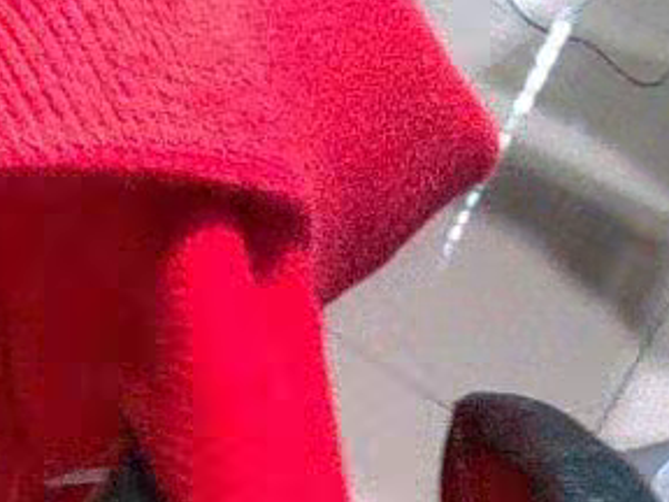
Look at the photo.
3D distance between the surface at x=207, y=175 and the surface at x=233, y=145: 0.004 metres
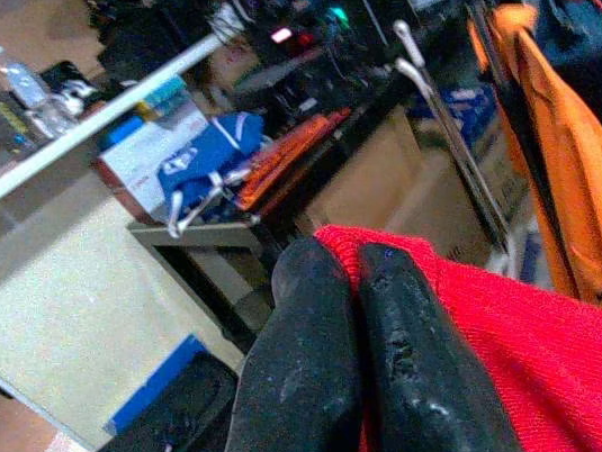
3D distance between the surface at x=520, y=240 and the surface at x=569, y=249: 0.602 metres
